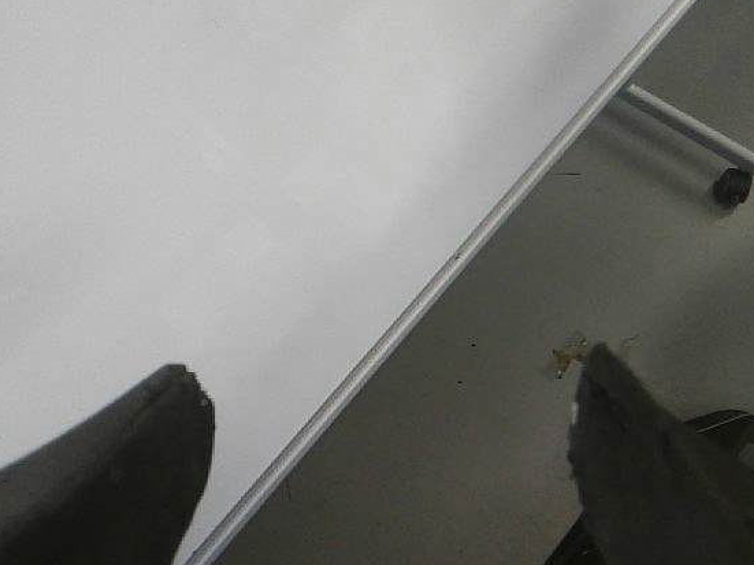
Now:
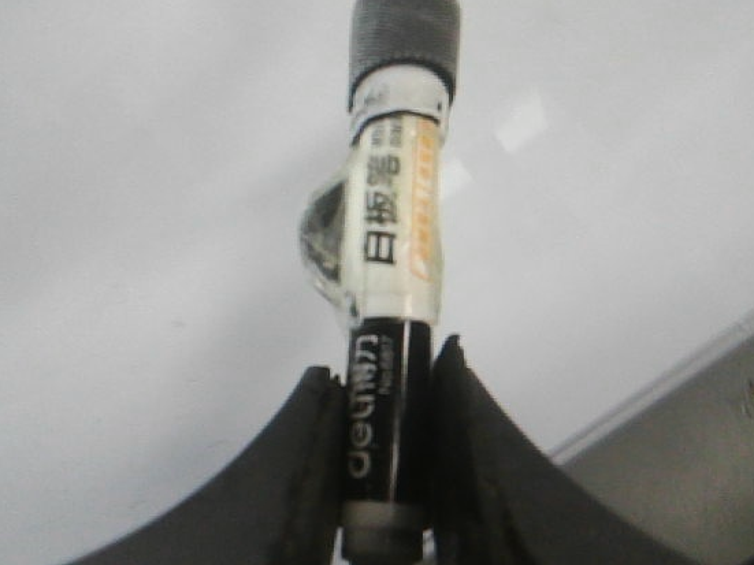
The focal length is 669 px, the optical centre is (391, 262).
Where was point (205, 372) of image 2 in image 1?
out of view
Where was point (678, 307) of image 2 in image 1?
[396, 249]
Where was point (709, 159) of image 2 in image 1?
[371, 122]
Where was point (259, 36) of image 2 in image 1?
out of view
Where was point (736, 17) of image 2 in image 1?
[348, 9]
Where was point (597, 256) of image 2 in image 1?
[308, 213]
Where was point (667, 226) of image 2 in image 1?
[358, 180]
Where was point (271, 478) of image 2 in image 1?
on the gripper
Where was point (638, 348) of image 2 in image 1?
[376, 291]
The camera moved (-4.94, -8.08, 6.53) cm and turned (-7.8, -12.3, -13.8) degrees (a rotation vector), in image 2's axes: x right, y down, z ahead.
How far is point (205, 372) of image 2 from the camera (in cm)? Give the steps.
In image 1: out of view, so can't triangulate
Depth by eye ≈ 28.1 cm
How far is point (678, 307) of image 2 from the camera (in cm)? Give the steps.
In image 1: (396, 249)
Lens distortion: small
Corrected for the turn = (396, 249) rotated by (7.8, 12.3, 13.8) degrees = (556, 175)
Disparity in y = 175 - 307 = -132 px
Pixels from centre = 175 - 262 = -87 px
Depth = (focal length * move down - pixels from centre * move ahead) / disparity = (669 * (-8.08) - (-87) * 6.53) / (-132) = (-5405.52 - (-568.11)) / (-132) = -4837.41 / (-132) = 36.6 cm
